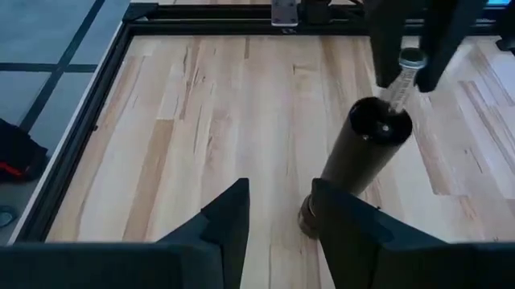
[request] Which image half, left or right, should the arm drop a lid in so it is on the other side from the black flashlight tube @ (364,152)?
[reply] left
[request] In a NumPy image array indexed as img[row, col] with row 0 at the top, is the row index of the black flashlight tube @ (364,152) smaller than that of the silver battery @ (400,79)?
[reply] no
